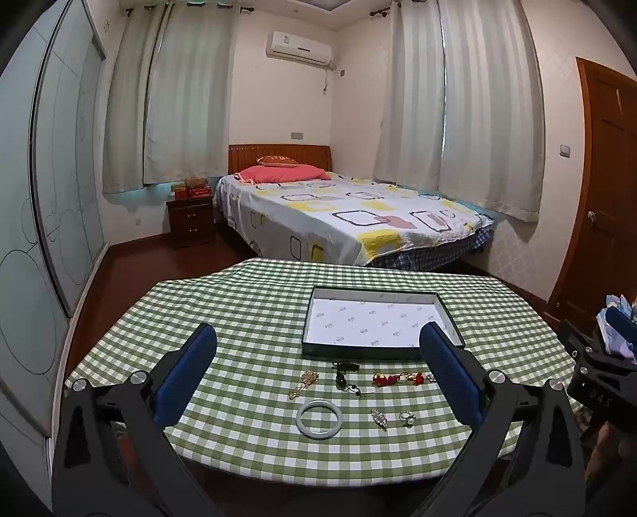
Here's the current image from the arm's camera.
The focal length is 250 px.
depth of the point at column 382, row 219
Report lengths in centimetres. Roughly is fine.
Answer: About 110 centimetres from the camera.
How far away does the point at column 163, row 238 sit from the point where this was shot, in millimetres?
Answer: The point at column 163, row 238 sits about 2248 millimetres away.
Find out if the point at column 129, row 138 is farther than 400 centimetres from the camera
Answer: No.
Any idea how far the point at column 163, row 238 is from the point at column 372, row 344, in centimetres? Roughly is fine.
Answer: Around 253 centimetres.
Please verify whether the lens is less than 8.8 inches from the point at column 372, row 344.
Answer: No.
